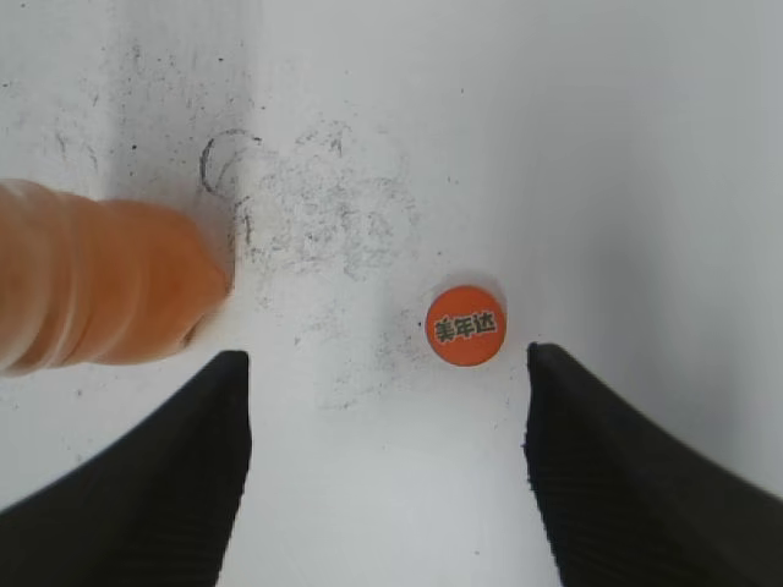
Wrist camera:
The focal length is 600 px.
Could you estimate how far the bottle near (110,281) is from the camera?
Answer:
172 mm from the camera.
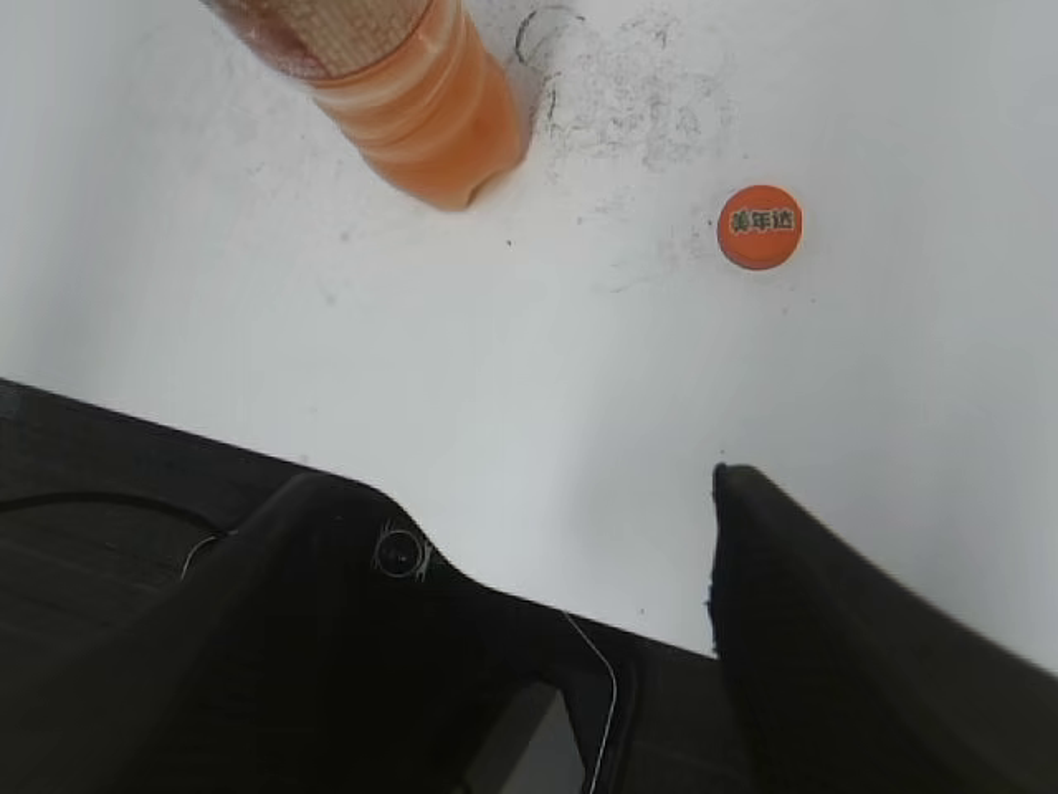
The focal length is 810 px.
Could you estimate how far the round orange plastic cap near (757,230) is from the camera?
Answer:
288 mm from the camera.
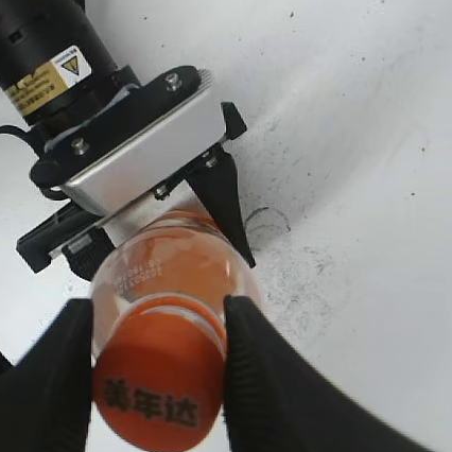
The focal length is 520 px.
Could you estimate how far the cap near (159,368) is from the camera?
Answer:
105 mm from the camera.
